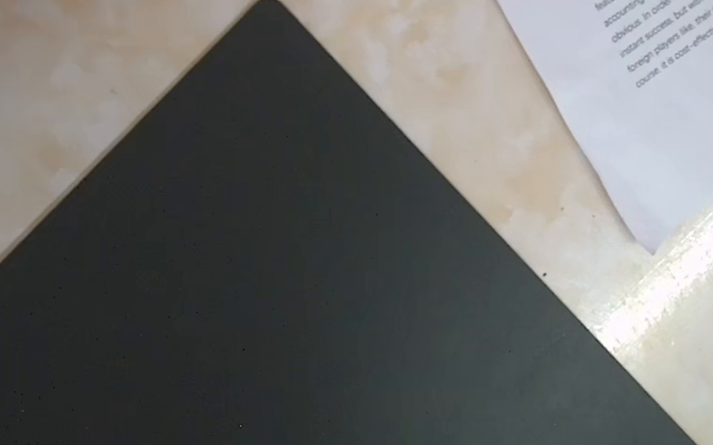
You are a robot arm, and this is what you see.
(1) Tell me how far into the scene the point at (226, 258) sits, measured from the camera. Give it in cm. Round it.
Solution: 24 cm from the camera.
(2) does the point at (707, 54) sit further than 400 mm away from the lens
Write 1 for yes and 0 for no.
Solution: 0
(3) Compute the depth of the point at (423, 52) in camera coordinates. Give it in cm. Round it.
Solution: 22 cm, roughly.
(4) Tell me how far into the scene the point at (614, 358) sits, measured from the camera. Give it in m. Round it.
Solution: Depth: 0.24 m.
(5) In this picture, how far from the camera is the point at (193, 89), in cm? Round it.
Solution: Depth: 23 cm.
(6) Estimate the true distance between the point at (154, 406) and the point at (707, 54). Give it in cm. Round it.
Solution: It comes to 24 cm.
